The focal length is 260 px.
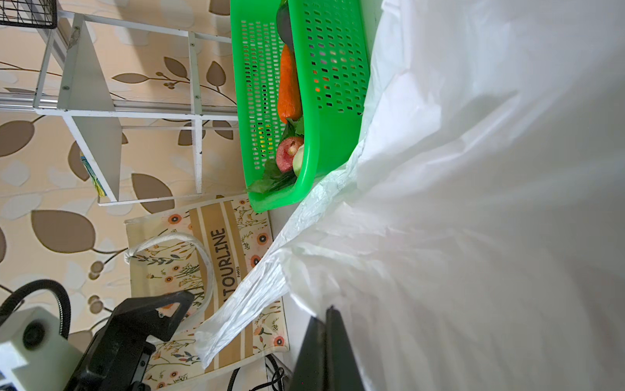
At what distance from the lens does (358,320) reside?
0.104m

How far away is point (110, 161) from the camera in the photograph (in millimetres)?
574

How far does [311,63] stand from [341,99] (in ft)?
0.128

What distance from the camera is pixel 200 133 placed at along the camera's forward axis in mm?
483

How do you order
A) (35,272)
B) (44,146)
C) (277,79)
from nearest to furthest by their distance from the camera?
(277,79), (35,272), (44,146)

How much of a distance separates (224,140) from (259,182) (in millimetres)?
601

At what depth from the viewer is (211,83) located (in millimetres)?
775

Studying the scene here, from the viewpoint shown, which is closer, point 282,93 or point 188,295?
point 188,295

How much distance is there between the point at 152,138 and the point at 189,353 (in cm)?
60.2

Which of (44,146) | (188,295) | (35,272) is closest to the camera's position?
(188,295)

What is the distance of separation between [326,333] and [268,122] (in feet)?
1.281

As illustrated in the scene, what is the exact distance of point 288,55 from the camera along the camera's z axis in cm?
42.1

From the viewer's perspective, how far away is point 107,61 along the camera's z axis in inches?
25.29

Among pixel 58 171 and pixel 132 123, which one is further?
pixel 132 123

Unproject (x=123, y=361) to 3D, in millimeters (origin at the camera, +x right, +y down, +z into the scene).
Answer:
(-193, 158, 289)

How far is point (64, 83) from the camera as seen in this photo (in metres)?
0.385

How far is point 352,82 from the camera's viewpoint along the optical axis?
0.238 m

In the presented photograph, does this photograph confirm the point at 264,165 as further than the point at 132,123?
No

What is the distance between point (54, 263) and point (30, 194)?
0.178m

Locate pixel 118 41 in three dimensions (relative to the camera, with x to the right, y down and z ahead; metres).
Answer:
(-0.439, -0.328, 0.590)

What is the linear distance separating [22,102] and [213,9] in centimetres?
59.1

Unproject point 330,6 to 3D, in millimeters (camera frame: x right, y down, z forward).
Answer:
(17, -165, 232)

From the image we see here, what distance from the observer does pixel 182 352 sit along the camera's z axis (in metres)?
0.532
